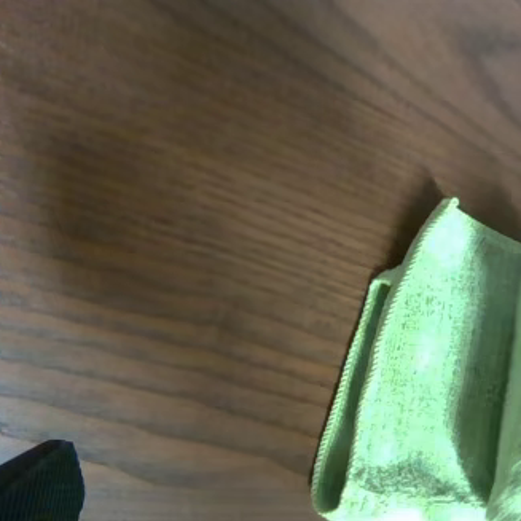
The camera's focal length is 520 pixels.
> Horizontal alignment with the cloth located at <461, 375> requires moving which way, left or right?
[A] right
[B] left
A
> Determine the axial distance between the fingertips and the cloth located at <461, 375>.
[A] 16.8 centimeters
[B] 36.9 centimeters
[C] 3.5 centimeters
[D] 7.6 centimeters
A
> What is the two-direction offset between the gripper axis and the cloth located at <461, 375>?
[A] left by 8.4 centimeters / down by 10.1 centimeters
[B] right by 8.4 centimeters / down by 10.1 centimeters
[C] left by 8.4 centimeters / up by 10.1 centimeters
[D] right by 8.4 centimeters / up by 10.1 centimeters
B
